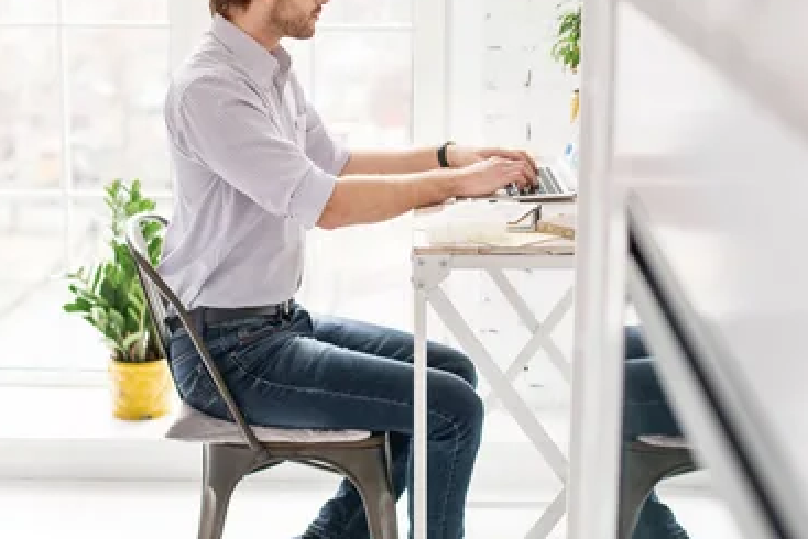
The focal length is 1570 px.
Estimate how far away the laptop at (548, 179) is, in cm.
307.6
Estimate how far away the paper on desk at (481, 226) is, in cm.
277.3
